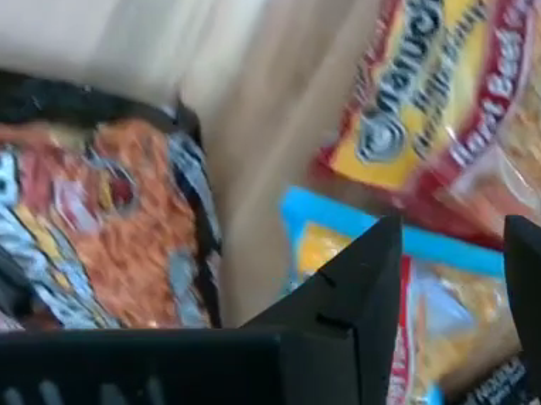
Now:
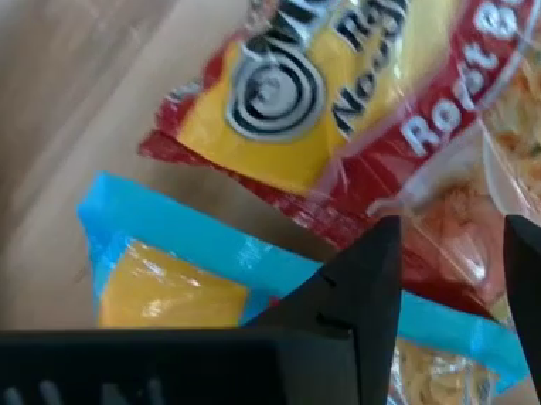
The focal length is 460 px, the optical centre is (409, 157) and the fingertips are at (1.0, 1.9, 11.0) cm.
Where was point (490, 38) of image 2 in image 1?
[498, 96]
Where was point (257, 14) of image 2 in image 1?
[365, 94]
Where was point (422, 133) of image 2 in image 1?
[463, 154]
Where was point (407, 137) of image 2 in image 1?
[454, 157]
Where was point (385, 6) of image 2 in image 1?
[437, 86]
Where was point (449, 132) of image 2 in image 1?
[478, 152]
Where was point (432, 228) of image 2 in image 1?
[471, 204]
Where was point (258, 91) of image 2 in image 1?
[371, 138]
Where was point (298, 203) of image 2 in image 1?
[396, 195]
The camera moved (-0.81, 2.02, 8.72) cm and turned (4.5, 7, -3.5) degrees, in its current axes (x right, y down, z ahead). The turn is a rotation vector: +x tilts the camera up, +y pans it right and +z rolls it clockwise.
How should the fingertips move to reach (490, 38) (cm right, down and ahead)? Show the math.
In image 1: (498, 96)
Lens distortion: small
Without the rotation = (498, 96) rotated by (-4.5, -7, 3.5) degrees = (443, 137)
Parallax in y = 137 - 38 = 99 px
Pixels from centre = 137 - 157 = -20 px
Depth = (focal length · move down - pixels from centre · move ahead) / parallax = (460 · 2.02 - (-20) · 8.72) / 99 = (929.2 - (-174.4)) / 99 = 1103.6 / 99 = 11.1 cm
Right of the camera = (x - centre x) · depth / focal length = (490 - 409) · 11.1 / 460 = 2.0 cm
Down from the camera = (y - centre y) · depth / focal length = (38 - 157) · 11.1 / 460 = -2.9 cm
From the fingertips = (right, down, depth) - fingertips = (2.0, -2.9, 11.1) - (1.0, 1.9, 11.0) = (1.0, -4.8, 0.1) cm
Is that point where the fingertips would close? no
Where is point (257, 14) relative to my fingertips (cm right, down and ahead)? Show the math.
In image 1: (365, 94)
Lens distortion: small
Without the rotation = (365, 94) rotated by (-4.5, -7, 3.5) degrees = (311, 125)
Parallax in y = 125 - 14 = 111 px
Pixels from centre = 125 - 157 = -32 px
Depth = (focal length · move down - pixels from centre · move ahead) / parallax = (460 · 2.02 - (-32) · 8.72) / 111 = (929.2 - (-279.04)) / 111 = 1208.24 / 111 = 10.9 cm
Right of the camera = (x - centre x) · depth / focal length = (257 - 409) · 10.9 / 460 = -3.6 cm
Down from the camera = (y - centre y) · depth / focal length = (14 - 157) · 10.9 / 460 = -3.4 cm
From the fingertips = (right, down, depth) - fingertips = (-3.6, -3.4, 10.9) - (1.0, 1.9, 11.0) = (-4.6, -5.3, -0.1) cm
Is that point where the fingertips would close? no
